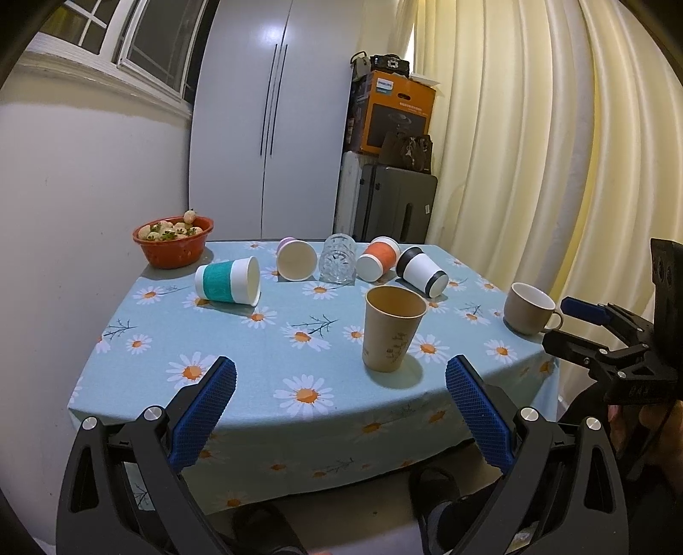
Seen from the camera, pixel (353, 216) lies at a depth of 165.5 centimetres.
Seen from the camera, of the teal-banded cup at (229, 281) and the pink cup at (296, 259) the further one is the pink cup.
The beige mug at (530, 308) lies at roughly 36.9 centimetres from the camera.
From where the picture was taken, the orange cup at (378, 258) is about 50.0 centimetres away.
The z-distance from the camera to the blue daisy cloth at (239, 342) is 31.6 centimetres.
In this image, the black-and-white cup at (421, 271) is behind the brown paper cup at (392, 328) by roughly 21.8 centimetres.
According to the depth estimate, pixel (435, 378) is 30.1 centimetres from the camera.
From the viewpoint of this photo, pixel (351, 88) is 141.3 centimetres away.
